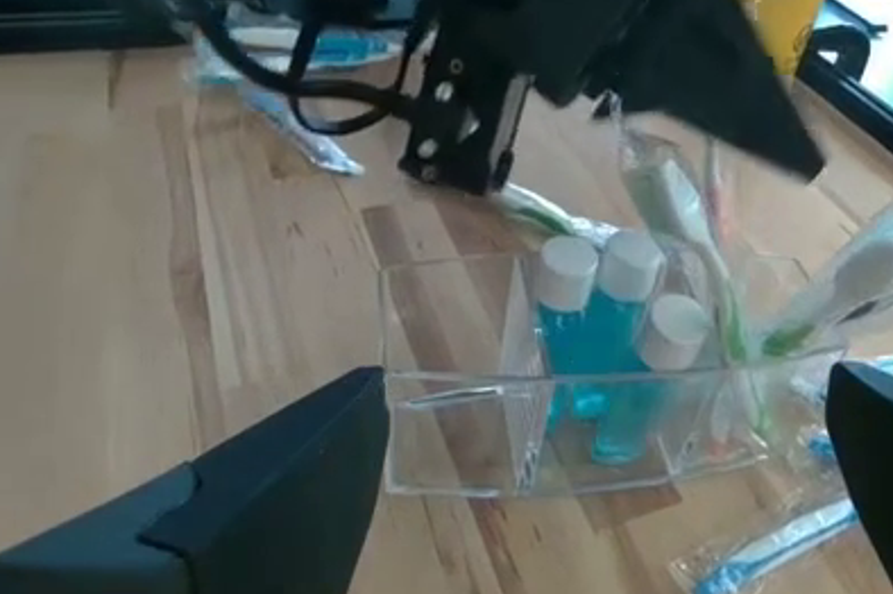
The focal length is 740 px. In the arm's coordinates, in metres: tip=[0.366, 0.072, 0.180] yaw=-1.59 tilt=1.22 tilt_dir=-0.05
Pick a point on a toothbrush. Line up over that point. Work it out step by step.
Toothbrush: pixel (821, 524)
Where the gripper would land: below the image
Error right in the image ~ 0.115 m
Error up in the image ~ 0.087 m
Image right, in the arm's axes = (cos(yaw), sin(yaw)) = (cos(-1.59), sin(-1.59)) = (-0.019, -1.000)
Image up, in the arm's axes = (-sin(yaw), cos(yaw)) = (1.000, -0.019)
Move = error right * image right + error up * image up = 0.115 * (-0.019, -1.000) + 0.087 * (1.000, -0.019) = (0.085, -0.117) m
Goal = tip + move = (0.366, 0.072) + (0.085, -0.117) = (0.451, -0.045) m
Distance to move = sqrt(0.085**2 + (-0.117)**2) = 0.145 m
Already lined up (within 0.02 m)? 0.145 >= 0.02, so no
